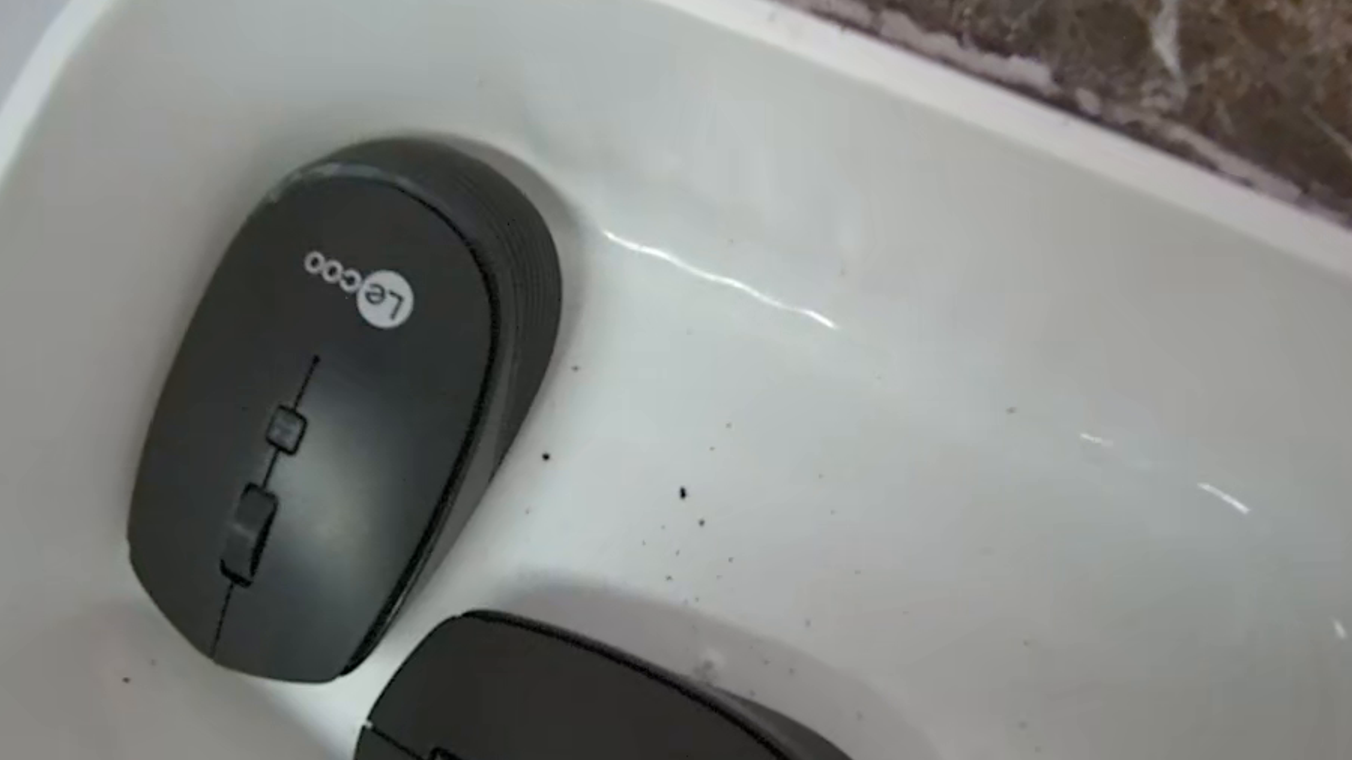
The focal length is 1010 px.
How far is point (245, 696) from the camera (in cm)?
19.3
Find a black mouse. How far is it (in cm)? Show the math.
Location: (373, 332)
Edges: (207, 653), (469, 153)
Size in pixels = sqrt((469 - 207)**2 + (653 - 153)**2) = 564 px
Real size ~ 9.6 cm
Depth = focal length * real size / size in pixels = 1010 * 9.6 / 564 = 17.2 cm
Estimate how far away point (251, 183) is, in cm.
18.1
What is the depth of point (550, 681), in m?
0.17
